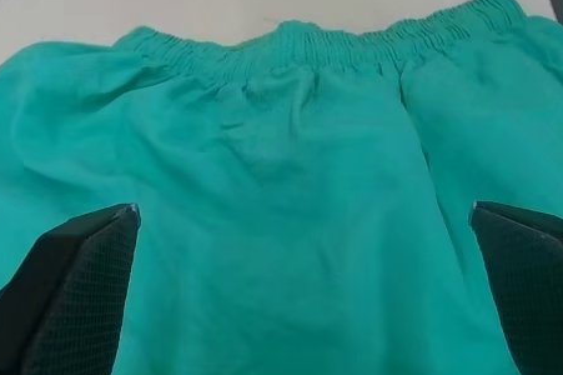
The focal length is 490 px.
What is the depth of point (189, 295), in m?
0.185
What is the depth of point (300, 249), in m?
0.186
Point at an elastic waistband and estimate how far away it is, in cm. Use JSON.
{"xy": [492, 13], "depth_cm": 24.3}
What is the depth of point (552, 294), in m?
0.077
